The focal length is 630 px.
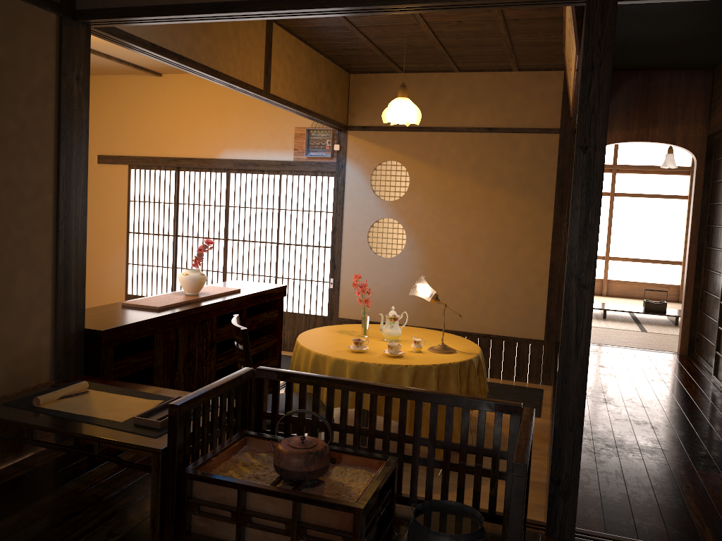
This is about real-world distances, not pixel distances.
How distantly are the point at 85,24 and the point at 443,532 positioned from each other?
2701 millimetres

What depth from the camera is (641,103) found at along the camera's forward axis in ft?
18.8

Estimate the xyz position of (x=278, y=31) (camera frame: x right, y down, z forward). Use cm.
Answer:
(-65, -175, 493)

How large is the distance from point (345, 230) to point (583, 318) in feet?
14.8

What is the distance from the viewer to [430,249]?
6.40m

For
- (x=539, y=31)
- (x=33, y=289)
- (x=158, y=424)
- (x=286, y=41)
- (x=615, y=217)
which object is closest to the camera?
(x=158, y=424)

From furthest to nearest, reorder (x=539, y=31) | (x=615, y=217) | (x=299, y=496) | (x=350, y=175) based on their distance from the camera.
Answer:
(x=615, y=217) → (x=350, y=175) → (x=539, y=31) → (x=299, y=496)

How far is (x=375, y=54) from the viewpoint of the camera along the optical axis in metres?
5.73

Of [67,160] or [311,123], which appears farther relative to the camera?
[311,123]

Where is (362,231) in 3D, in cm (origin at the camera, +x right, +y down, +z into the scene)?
(1, -22, 662)

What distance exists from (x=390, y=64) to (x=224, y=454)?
15.1 ft

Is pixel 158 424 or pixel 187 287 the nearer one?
pixel 158 424

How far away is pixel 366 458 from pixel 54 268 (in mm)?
1723

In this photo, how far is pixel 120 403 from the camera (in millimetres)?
2600

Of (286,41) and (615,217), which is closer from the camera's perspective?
(286,41)

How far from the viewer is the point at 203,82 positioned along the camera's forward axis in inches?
280

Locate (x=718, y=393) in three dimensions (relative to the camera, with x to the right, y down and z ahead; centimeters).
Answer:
(258, 102, 451)

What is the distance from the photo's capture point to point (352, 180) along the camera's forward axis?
6.62m

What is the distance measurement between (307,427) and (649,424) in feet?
6.70

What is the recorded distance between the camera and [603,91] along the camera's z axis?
223 cm

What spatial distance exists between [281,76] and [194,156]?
252 cm

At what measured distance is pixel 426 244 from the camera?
21.0 ft

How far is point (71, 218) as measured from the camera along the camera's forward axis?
2.98 m
